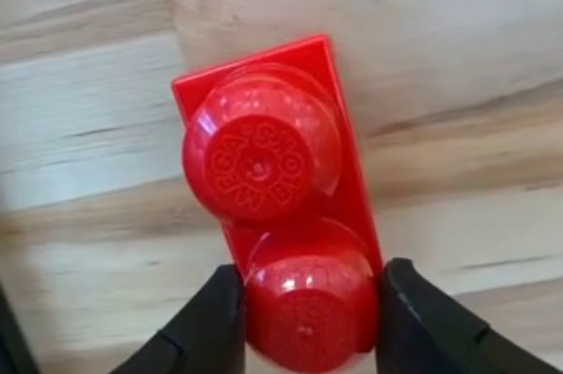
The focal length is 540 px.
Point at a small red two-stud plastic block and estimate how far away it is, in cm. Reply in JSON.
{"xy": [270, 152], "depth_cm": 8.9}
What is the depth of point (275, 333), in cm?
9.3
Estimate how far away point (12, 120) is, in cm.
12.8
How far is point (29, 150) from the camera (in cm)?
13.0
